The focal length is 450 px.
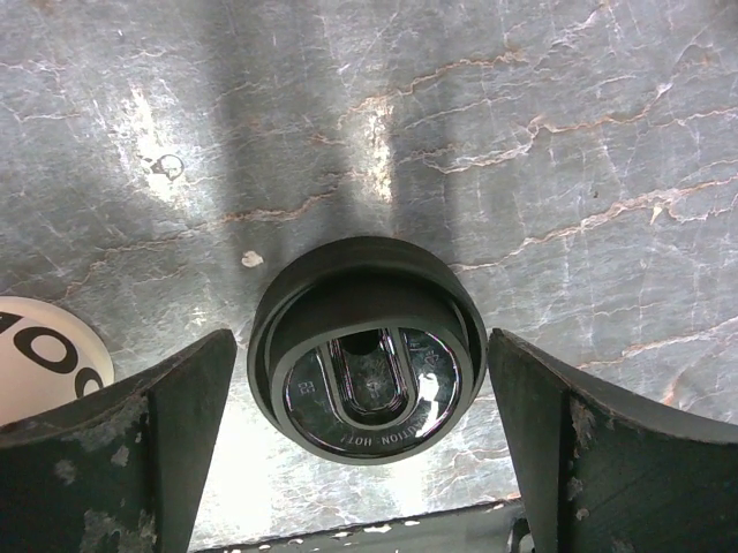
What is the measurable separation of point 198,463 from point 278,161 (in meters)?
0.10

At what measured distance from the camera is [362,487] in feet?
0.72

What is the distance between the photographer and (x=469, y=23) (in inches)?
5.56

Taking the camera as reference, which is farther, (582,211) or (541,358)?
(582,211)

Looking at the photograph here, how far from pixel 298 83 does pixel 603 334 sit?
164 mm

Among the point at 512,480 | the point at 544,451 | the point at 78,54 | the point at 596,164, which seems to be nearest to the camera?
the point at 544,451

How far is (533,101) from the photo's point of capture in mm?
153

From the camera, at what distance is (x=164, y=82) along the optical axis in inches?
5.40

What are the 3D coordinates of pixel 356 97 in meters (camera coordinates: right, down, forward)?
(-0.003, -0.059, 0.146)

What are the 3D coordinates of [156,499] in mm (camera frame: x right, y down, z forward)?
(-44, 47, 94)

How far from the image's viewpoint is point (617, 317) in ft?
0.64

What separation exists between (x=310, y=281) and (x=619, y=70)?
0.418 feet

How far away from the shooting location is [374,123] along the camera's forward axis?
0.492ft

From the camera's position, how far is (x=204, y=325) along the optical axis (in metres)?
0.17

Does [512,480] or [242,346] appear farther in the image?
[512,480]

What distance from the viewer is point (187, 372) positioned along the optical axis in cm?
11.1

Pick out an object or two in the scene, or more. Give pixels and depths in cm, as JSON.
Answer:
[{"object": "lid", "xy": [367, 349], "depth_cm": 15.3}]

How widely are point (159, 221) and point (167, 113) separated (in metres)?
0.04
